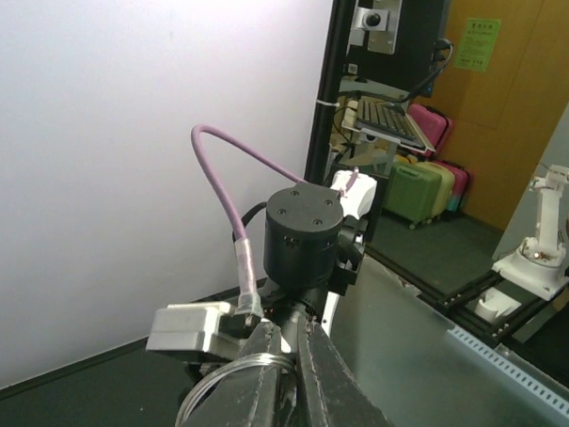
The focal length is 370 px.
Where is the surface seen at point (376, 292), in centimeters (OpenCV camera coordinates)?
(22.4, 19.3, 89.5)

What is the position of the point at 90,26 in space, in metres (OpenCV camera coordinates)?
(-0.244, -0.235, 0.463)

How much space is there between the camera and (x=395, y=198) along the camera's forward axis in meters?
3.147

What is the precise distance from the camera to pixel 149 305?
0.707m

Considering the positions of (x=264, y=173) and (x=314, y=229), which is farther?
(x=264, y=173)

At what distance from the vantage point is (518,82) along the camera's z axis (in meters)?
2.884

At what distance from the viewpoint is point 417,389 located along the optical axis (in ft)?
2.132

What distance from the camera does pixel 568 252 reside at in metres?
1.046

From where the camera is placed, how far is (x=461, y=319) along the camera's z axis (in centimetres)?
84.1

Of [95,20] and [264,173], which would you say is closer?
[95,20]

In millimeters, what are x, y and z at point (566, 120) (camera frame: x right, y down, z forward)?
(1812, -594, 2329)

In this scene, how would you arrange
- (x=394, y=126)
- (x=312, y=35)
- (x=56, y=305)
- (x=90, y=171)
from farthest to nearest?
(x=394, y=126), (x=312, y=35), (x=56, y=305), (x=90, y=171)

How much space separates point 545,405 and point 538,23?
307.1cm

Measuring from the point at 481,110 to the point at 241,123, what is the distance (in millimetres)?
3144

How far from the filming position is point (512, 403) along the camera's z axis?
25.60 inches

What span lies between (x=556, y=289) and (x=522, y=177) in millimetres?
2457

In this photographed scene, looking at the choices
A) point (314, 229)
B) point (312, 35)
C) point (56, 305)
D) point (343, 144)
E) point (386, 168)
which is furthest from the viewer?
point (386, 168)

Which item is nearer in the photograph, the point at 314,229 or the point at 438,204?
the point at 314,229

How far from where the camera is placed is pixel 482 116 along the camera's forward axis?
10.338 ft

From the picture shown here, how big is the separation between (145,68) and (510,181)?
3.297 m

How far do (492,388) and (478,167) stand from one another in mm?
2997

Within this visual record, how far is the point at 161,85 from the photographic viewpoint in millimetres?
548

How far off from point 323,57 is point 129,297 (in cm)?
57.7
